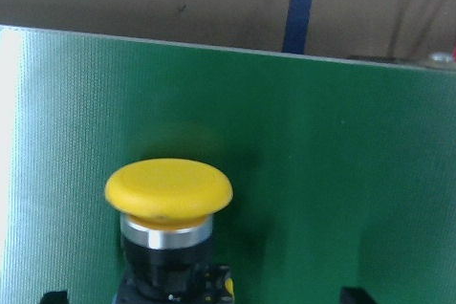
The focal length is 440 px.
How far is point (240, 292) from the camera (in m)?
0.17
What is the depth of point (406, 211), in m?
0.15
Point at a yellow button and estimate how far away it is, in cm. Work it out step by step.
Pixel: (161, 191)
Opposite edges: (105, 192), (231, 192)
Size in pixels = 231 - 105 = 126 px
Actual size ≈ 4.0 cm
Distance = focal length · actual size / size in pixels = 440 · 4.0 / 126 = 14.0 cm
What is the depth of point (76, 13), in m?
0.22
